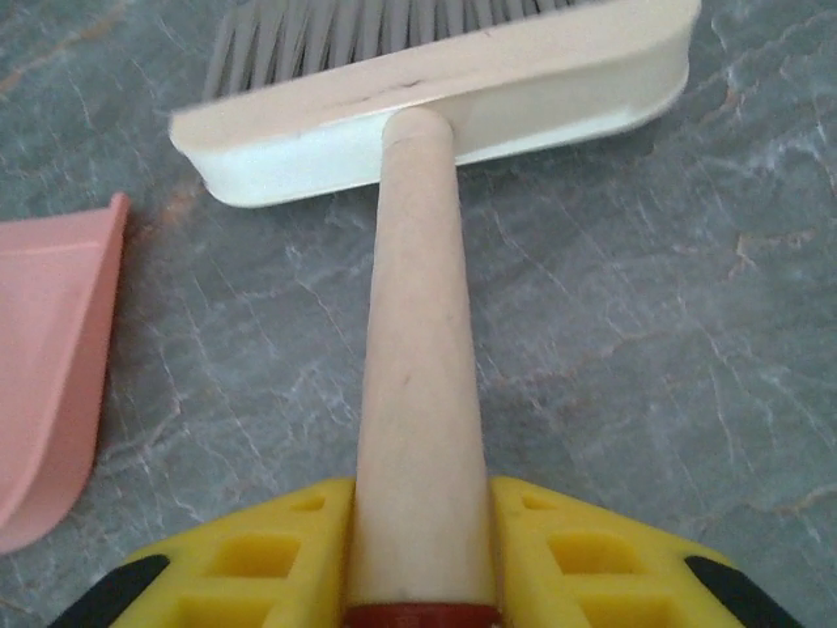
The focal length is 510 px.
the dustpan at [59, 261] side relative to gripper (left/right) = left
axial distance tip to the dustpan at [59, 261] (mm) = 114
